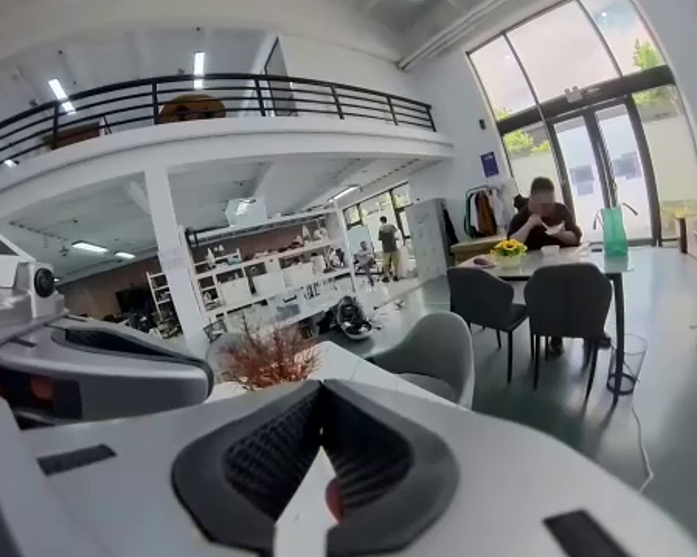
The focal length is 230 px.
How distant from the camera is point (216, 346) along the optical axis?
1.05 metres

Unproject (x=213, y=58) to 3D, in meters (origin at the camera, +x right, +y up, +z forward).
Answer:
(-2.633, 4.521, 3.167)

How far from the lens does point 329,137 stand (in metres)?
2.91

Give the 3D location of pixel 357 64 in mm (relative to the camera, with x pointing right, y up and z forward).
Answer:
(298, 4220, 3652)

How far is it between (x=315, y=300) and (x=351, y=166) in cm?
285.4

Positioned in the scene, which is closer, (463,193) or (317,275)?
(317,275)

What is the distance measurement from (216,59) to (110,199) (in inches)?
143.07

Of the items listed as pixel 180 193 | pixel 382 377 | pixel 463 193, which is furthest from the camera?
pixel 463 193

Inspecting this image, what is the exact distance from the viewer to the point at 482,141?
13.157 feet

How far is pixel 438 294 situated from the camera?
379.7 centimetres

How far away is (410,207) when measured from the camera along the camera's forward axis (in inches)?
215.00

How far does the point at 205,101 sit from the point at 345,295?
10.727 feet

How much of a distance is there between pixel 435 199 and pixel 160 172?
16.387 ft

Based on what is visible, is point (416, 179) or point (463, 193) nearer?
point (463, 193)

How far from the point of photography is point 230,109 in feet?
8.01

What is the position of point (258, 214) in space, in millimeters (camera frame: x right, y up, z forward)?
(-1036, 740, 2531)

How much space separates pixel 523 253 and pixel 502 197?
11.242 ft

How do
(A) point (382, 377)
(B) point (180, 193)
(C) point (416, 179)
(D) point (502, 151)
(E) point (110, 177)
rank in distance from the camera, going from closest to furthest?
(A) point (382, 377) < (E) point (110, 177) < (B) point (180, 193) < (D) point (502, 151) < (C) point (416, 179)

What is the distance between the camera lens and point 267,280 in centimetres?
259.6

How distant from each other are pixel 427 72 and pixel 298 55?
3.03 meters

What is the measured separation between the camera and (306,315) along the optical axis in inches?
112.74

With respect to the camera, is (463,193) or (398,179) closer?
(463,193)

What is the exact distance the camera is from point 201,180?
3024 mm
